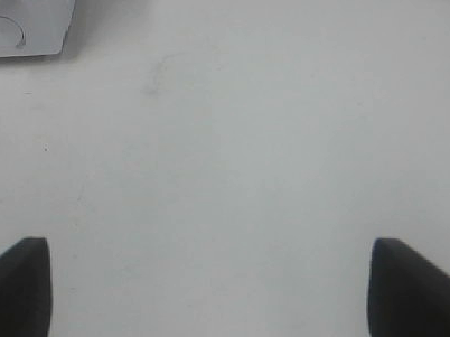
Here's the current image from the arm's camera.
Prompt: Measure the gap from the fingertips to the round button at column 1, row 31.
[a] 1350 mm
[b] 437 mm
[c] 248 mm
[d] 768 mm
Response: b

